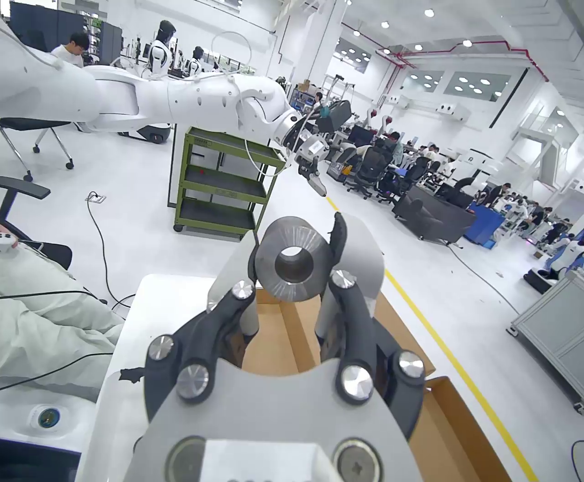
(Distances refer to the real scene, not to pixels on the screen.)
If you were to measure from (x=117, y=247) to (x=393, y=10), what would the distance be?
6559 mm

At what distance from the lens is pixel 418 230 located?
3041mm

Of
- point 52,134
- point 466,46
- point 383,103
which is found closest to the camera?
point 52,134

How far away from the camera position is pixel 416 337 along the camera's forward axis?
1.609 meters

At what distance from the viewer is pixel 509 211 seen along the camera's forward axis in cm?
408.3

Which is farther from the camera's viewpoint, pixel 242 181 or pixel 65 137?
pixel 65 137

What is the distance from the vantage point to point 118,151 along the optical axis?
240.6 centimetres

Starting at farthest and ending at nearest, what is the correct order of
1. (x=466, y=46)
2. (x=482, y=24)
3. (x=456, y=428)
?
(x=466, y=46)
(x=482, y=24)
(x=456, y=428)

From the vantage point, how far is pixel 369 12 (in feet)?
15.308

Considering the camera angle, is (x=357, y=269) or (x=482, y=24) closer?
(x=357, y=269)

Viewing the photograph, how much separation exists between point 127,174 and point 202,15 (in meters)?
5.248

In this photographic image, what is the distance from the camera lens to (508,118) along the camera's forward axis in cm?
429.7

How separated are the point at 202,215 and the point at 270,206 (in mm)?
877

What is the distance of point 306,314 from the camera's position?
602 mm

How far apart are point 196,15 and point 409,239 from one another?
6.617m

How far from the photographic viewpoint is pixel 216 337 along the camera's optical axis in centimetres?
7.0

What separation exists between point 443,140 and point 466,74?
1.694m

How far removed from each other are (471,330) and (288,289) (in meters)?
2.595

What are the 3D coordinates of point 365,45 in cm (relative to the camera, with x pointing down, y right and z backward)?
(-511.5, 220.9, -569.3)

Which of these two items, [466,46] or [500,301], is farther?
[466,46]

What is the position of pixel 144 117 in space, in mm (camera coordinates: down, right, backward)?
(-224, -278, -416)

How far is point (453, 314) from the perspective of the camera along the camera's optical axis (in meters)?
1.987

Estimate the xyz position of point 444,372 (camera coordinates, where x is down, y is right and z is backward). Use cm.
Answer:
(97.7, 110.3, -141.6)
